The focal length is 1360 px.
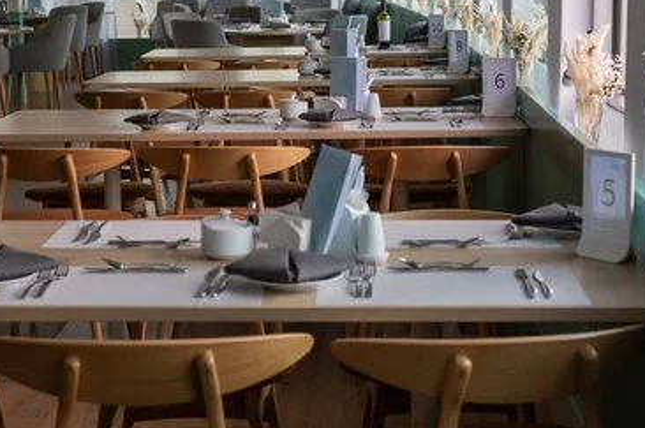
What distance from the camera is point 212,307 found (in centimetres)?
258

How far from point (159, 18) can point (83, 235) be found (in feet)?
41.5

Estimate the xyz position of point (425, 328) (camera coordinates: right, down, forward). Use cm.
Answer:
(33, 37, 437)

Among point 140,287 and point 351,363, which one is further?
point 140,287

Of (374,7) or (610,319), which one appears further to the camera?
(374,7)

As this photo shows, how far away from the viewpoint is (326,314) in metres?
2.57

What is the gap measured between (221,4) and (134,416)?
14.5 meters

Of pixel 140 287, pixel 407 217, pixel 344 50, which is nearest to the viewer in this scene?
pixel 140 287

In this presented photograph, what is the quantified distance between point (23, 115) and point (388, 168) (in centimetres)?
184

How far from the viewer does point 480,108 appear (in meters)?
5.79

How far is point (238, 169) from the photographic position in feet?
15.0

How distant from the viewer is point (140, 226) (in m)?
3.34

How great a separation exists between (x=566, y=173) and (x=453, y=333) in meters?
0.67

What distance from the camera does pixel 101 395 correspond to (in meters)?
2.22

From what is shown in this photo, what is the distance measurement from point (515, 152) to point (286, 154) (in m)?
1.39

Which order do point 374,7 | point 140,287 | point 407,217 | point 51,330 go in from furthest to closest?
1. point 374,7
2. point 51,330
3. point 407,217
4. point 140,287

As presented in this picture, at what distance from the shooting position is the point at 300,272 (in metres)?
2.70

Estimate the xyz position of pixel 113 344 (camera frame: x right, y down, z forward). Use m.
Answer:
(-0.33, 0.21, 2.16)

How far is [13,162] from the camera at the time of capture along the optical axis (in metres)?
4.55

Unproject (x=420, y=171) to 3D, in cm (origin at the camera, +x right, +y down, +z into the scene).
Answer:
(33, -14, 463)

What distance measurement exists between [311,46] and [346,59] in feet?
11.7

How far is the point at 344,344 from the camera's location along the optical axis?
7.20ft

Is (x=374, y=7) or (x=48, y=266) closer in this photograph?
(x=48, y=266)
